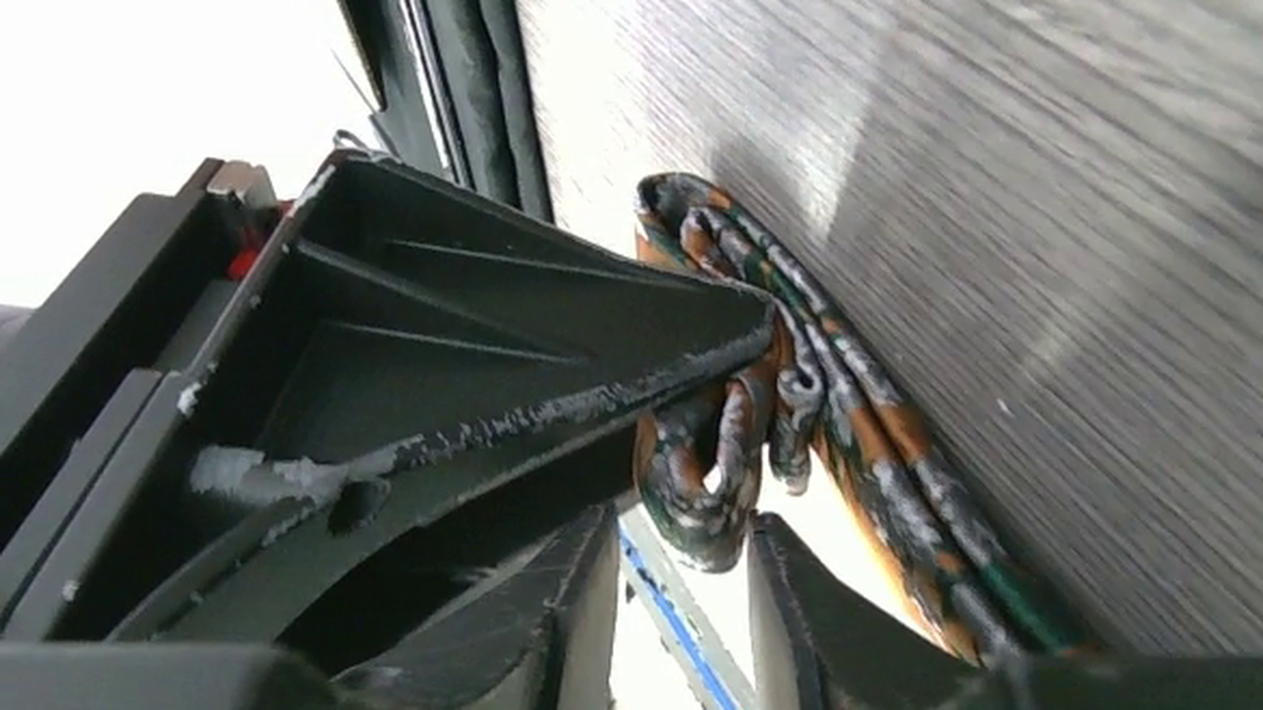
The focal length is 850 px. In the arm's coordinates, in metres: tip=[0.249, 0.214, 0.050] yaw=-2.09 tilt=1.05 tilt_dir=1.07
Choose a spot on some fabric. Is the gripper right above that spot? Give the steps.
Fabric: at (817, 393)
Where the gripper would land: (807, 464)
Error right in the image: about -0.003 m
Error up in the image: about 0.016 m
Image right, in the arm's axes = (cos(yaw), sin(yaw)) = (cos(-2.09), sin(-2.09)) = (-0.496, -0.868)
Image up, in the arm's axes = (-sin(yaw), cos(yaw)) = (0.868, -0.496)
Move = error right * image right + error up * image up = -0.003 * (-0.496, -0.868) + 0.016 * (0.868, -0.496) = (0.015, -0.005) m
Target = tip + move = (0.249, 0.214) + (0.015, -0.005) = (0.264, 0.209) m
Distance to move = sqrt(0.015^2 + (-0.005)^2) = 0.016 m
Lined up (within 0.02 m)? 0.016 < 0.02, so yes
